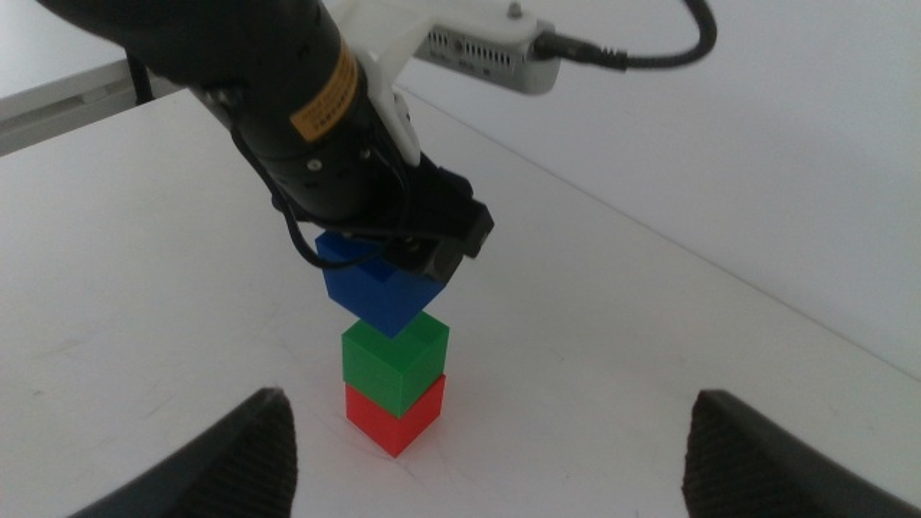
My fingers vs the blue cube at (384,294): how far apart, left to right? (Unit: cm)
left 5cm
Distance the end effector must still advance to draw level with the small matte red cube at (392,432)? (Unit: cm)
29cm
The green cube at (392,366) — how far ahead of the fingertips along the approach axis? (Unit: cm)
26cm
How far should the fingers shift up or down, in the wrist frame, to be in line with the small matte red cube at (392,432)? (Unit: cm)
down 20cm
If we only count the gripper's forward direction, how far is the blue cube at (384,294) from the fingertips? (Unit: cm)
22cm
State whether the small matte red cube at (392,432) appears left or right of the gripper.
left
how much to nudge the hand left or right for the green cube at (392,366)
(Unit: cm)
left 5cm
